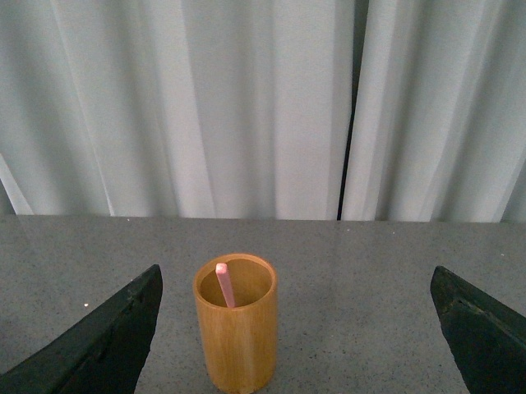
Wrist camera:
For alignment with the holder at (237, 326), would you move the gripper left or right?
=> Left.
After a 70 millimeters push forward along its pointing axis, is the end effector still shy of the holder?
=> Yep.
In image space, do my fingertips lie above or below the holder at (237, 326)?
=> Above.
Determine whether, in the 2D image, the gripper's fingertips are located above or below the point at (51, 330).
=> Above.
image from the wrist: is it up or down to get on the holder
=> Down.
